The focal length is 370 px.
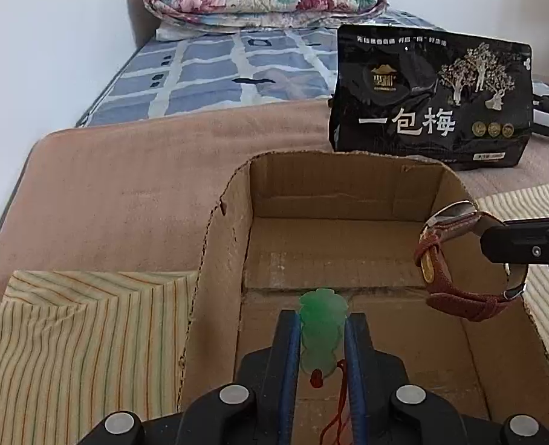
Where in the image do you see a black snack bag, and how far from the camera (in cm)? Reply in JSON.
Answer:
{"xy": [430, 114], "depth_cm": 35.8}

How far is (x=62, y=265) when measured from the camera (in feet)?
0.951

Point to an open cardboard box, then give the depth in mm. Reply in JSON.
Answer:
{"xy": [222, 235], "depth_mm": 240}

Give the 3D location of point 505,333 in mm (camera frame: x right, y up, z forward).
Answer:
(133, -66, 180)

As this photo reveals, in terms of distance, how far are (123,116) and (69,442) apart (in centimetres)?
50.3

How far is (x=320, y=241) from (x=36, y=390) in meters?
0.245

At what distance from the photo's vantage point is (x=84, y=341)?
0.754 ft

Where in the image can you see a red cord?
(331, 440)

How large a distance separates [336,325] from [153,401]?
0.145 metres

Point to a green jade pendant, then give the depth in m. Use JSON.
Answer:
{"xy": [323, 328], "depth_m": 0.119}

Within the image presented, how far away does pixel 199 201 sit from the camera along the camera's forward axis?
352mm

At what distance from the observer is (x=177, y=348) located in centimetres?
22.8

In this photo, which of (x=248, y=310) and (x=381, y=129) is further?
(x=381, y=129)

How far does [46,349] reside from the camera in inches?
8.78

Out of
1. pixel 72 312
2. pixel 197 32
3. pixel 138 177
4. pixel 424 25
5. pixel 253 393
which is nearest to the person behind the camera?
pixel 253 393

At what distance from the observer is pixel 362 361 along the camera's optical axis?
86 mm

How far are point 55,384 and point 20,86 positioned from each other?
0.400 metres

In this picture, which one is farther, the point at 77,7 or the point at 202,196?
the point at 77,7

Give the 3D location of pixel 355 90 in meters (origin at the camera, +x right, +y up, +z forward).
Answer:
(0.077, 0.130, 0.343)

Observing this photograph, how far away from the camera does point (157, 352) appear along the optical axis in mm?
225

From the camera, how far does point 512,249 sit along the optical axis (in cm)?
14.9
